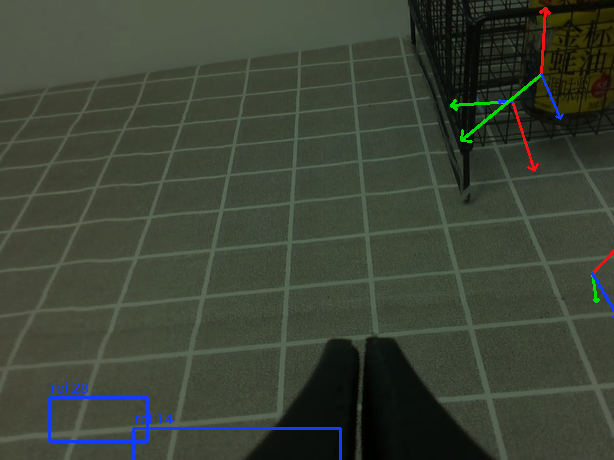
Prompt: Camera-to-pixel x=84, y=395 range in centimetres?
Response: about 29.0 cm

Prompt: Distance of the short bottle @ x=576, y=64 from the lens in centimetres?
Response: about 36.7 cm

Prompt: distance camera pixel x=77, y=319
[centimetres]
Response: about 33.1 cm

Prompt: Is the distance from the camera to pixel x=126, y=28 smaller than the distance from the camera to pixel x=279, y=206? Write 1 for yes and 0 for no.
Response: 0

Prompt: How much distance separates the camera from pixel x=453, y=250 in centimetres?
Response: about 33.1 cm

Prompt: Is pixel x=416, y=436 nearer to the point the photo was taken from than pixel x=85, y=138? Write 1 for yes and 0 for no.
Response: 1

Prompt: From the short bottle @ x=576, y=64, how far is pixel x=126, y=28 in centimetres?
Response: about 38.9 cm

